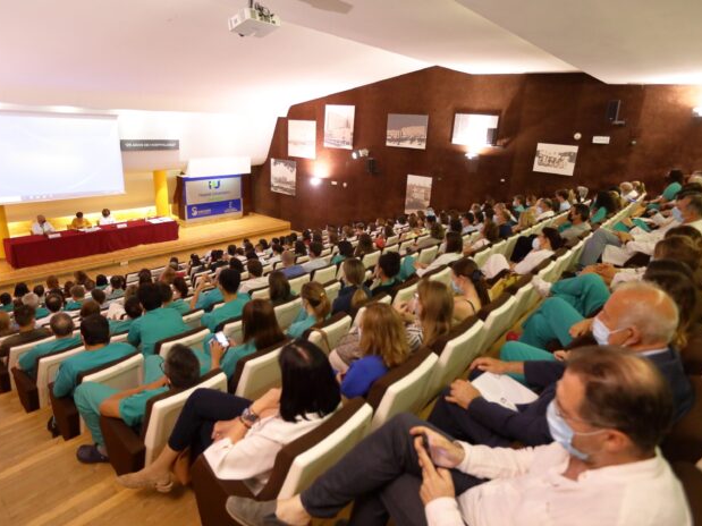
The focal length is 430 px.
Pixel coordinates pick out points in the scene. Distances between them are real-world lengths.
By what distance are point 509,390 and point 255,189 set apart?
1606 centimetres

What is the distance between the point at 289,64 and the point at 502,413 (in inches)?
386

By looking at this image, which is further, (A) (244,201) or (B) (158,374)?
(A) (244,201)

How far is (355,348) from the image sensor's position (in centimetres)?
266

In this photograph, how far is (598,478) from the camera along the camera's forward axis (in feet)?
4.04

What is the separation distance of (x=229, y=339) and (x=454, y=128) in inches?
389

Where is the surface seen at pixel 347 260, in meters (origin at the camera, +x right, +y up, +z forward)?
(-0.04, 0.03, 4.25)

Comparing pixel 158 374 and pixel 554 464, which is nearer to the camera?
pixel 554 464

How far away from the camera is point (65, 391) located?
3.10 m

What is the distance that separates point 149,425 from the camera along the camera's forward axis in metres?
2.34

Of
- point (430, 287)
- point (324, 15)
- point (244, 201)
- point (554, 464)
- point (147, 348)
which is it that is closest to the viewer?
point (554, 464)

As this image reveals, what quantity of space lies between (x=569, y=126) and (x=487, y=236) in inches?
213

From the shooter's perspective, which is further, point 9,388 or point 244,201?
point 244,201

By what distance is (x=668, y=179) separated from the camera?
871cm

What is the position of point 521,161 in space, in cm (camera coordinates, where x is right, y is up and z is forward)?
(411, 246, 1061)

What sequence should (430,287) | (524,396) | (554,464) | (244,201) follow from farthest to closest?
(244,201) > (430,287) > (524,396) > (554,464)

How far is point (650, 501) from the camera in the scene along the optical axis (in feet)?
3.78

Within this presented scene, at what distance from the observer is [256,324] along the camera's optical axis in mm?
2879

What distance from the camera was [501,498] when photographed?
152 cm

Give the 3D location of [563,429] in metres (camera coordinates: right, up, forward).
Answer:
(0.65, -0.51, 1.36)

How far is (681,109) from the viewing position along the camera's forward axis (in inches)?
339

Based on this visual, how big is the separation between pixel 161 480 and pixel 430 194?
11.0m

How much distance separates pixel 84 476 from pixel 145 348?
43.4 inches
